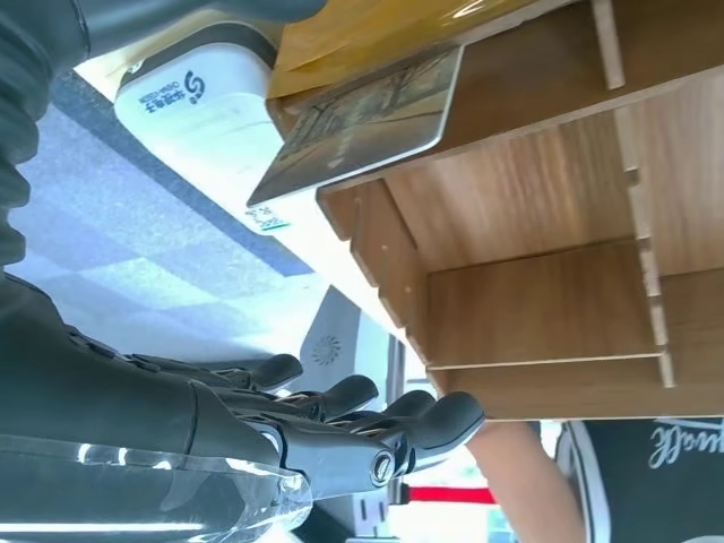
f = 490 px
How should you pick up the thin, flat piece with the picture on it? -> Pinch it gently by its edges
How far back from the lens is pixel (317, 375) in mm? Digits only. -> 1510
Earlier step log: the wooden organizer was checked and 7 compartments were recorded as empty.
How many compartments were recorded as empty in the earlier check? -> 7 compartments
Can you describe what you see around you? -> A dark robotic hand with several fingers reaches in from the left, near a wooden organizer with open compartments. A thin picture card, a white device with blue markings and some yellowish-brown wrapping are near the top. Part of a person in a dark top with white lettering shows at the lower right, and the background is bright.
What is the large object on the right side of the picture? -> It is a light brown wooden organizer with open compartments.
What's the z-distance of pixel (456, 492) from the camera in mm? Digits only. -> 1663
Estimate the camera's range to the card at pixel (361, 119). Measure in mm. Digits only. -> 135
